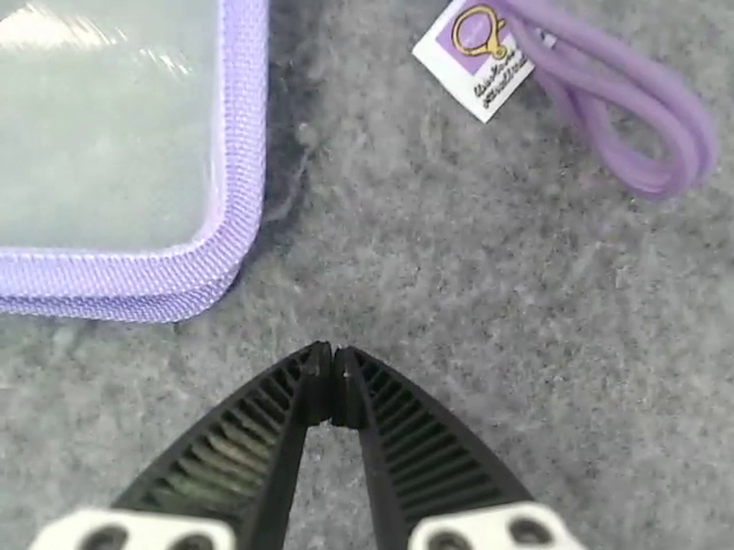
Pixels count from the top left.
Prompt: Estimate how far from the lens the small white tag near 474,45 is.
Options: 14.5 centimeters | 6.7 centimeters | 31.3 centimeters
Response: 14.5 centimeters

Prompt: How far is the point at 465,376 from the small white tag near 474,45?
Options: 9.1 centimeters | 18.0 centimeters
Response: 9.1 centimeters

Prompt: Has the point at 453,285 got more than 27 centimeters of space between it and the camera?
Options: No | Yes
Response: No

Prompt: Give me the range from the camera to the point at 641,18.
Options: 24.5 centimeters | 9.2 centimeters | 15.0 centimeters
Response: 15.0 centimeters

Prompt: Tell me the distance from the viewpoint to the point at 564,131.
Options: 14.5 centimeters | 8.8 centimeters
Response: 14.5 centimeters

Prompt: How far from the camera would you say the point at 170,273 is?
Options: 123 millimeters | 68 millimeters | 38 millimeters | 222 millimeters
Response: 123 millimeters

